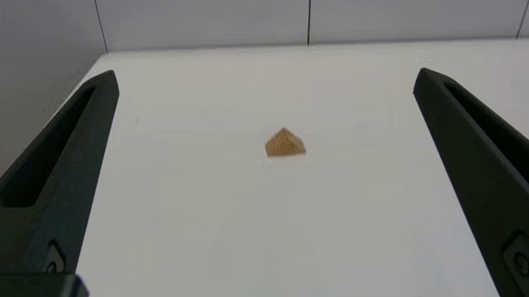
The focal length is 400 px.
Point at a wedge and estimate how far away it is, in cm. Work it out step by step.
Location: (285, 143)
Edges: (266, 143), (302, 141)
Size in the image = sqrt((302 - 266)**2 + (143 - 141)**2) = 36 px
True size ~ 4.5 cm
Distance from the camera = focal length * true size / size in the image = 400 * 4.5 / 36 = 50.0 cm
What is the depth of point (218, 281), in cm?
34.3
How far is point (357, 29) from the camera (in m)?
0.74
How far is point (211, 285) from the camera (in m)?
0.34
